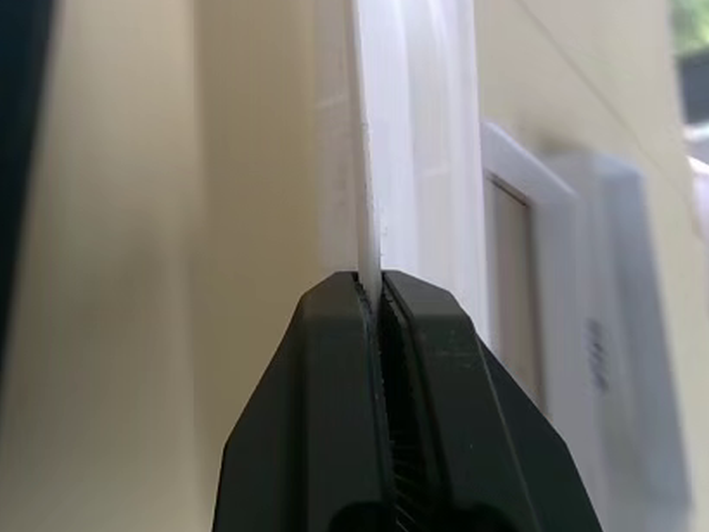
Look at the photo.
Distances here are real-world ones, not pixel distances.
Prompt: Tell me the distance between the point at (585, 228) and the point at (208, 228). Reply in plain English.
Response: roughly 0.205 m

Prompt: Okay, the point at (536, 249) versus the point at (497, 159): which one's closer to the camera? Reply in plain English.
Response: Pretty sure it's the point at (497, 159).

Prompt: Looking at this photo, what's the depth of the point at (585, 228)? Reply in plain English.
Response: Maybe 0.291 m.

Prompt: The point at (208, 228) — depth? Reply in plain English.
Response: The depth is 0.128 m.

